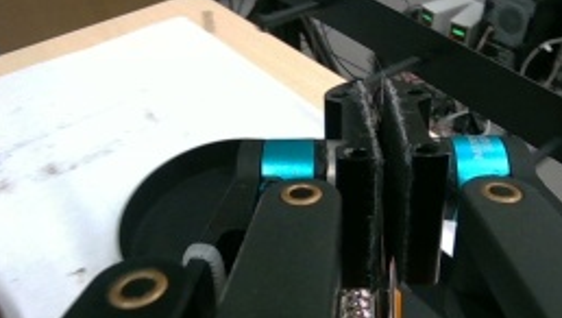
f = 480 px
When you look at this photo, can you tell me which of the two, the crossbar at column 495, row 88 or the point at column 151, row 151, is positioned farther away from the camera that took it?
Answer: The point at column 151, row 151.
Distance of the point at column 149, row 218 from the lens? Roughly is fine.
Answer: 37 centimetres.
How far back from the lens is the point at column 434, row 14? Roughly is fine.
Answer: 161 centimetres.
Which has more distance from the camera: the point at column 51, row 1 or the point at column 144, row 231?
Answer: The point at column 51, row 1.
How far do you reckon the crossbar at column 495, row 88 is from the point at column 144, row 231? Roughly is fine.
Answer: 28 centimetres.
